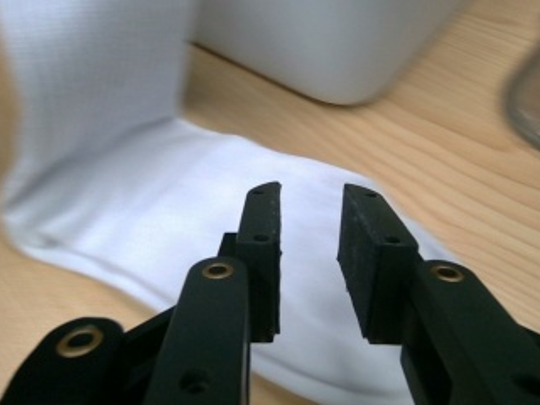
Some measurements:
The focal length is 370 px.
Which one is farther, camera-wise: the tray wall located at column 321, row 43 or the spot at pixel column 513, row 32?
The spot at pixel column 513, row 32

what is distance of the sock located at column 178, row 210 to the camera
17 centimeters

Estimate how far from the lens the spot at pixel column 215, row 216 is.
16 centimeters

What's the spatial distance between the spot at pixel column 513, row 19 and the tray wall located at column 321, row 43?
16 centimeters

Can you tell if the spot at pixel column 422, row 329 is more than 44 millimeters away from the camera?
Yes

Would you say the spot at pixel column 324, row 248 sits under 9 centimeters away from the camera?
No

